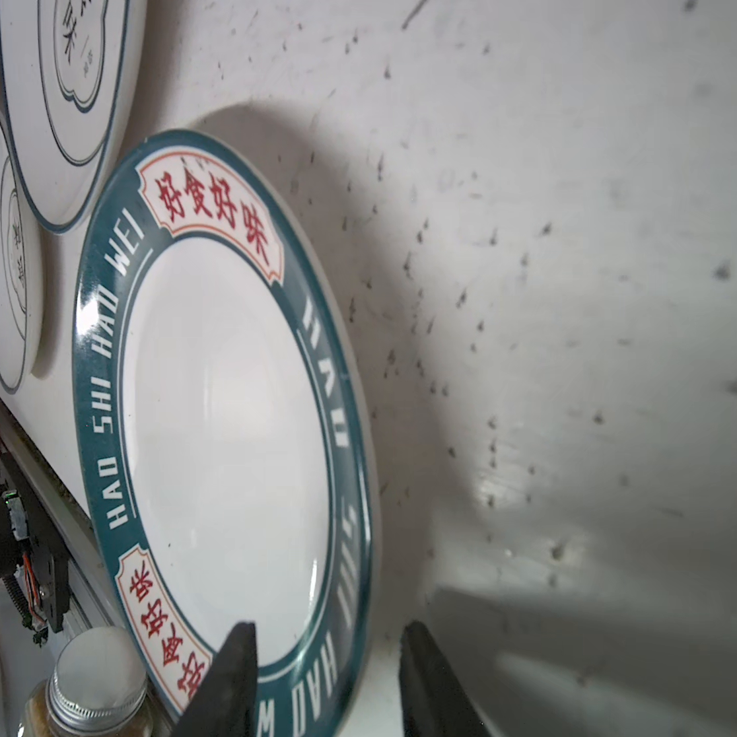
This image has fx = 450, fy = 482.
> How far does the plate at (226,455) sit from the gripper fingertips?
Around 0.068 meters.
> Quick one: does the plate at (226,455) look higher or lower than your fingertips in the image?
Higher.
